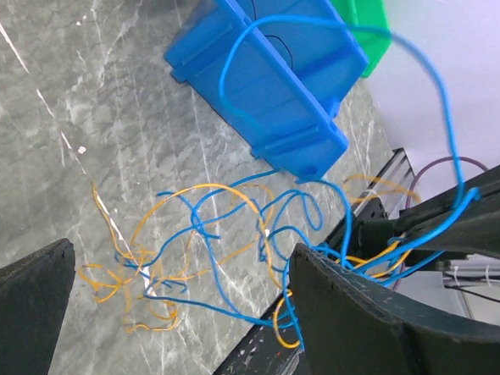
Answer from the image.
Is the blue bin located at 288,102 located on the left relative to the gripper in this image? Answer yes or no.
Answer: No.
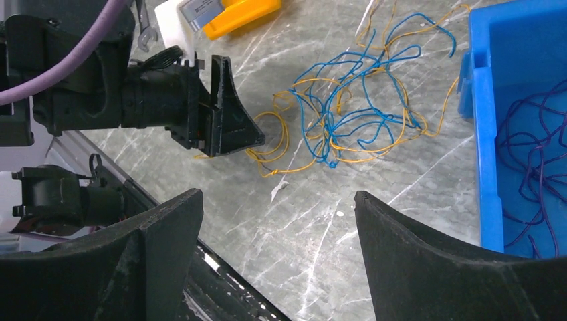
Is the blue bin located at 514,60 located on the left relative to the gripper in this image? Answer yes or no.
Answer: No.
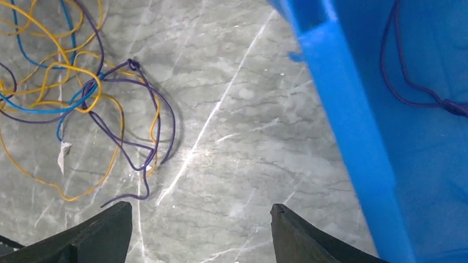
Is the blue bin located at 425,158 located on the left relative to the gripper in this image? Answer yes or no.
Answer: No.
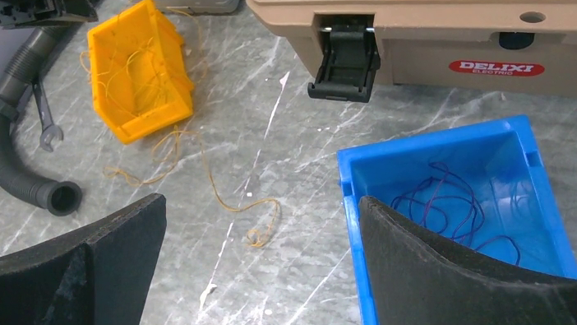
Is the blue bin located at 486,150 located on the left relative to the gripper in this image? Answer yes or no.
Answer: No.
